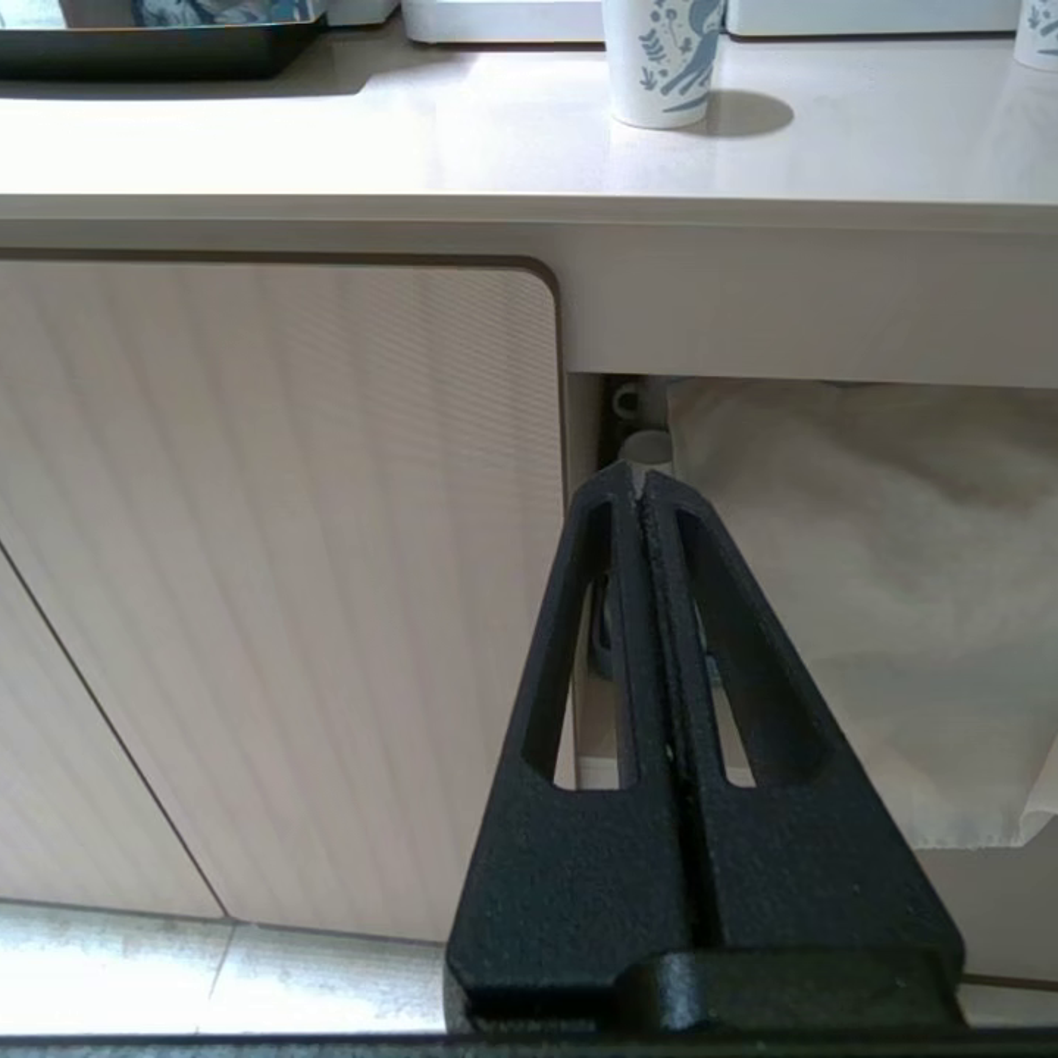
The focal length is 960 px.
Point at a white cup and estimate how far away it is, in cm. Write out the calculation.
Pixel: (681, 63)
Endpoints: (609, 64), (713, 64)
Apparent span = 713 − 609 = 104 px
Actual span ≈ 5.5 cm
Distance from the camera = focal length × actual span / apparent span = 960 × 5.5 / 104 = 50.8 cm
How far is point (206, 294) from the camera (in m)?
0.52
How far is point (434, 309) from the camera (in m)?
0.51
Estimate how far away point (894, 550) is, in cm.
76.2
